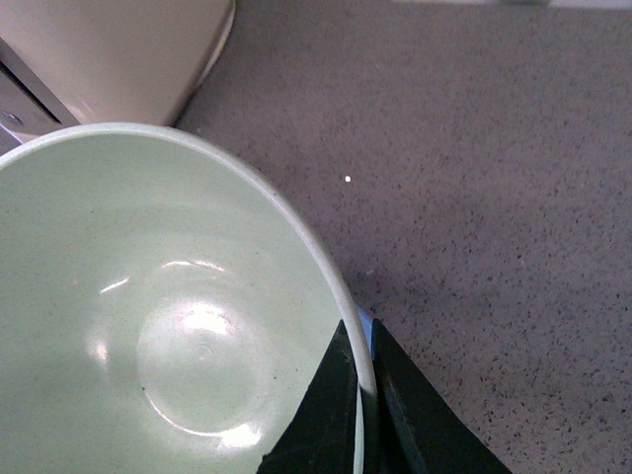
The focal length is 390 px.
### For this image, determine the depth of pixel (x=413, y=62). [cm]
33.9 cm

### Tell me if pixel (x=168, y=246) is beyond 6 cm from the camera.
Yes

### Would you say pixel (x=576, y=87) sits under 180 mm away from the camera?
No

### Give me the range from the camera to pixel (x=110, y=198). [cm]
12.2 cm

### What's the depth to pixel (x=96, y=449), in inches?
5.4 in

